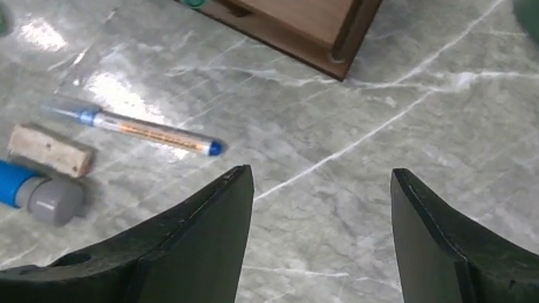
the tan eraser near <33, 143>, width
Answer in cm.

2.3 cm

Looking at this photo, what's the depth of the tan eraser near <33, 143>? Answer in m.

0.326 m

